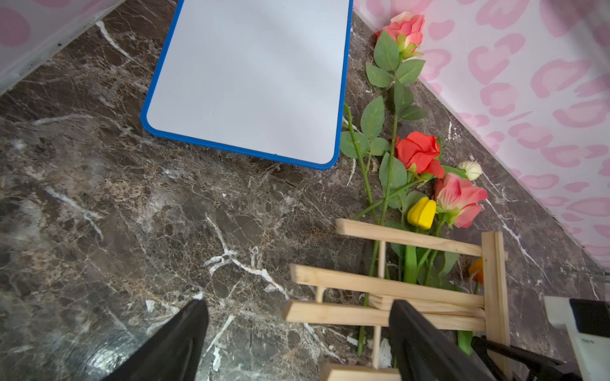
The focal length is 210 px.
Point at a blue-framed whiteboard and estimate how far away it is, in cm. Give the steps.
Pixel: (246, 91)
Edges: (156, 65), (344, 85)
Span in the image = sqrt((344 - 156)**2 + (85 - 65)**2) = 189 px
Real span ~ 21.3 cm
Depth = focal length * real span / span in the image = 210 * 21.3 / 189 = 23.7 cm
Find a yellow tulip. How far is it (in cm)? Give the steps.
Pixel: (420, 216)
Edges: (417, 226), (428, 198)
Span in the image = sqrt((428 - 417)**2 + (226 - 198)**2) = 30 px
Real span ~ 4.1 cm
Depth = focal length * real span / span in the image = 210 * 4.1 / 30 = 28.7 cm
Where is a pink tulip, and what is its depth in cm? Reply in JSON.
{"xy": [458, 196], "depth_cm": 32.7}
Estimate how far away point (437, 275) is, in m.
0.317
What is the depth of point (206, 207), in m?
0.230
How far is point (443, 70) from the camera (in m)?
0.415
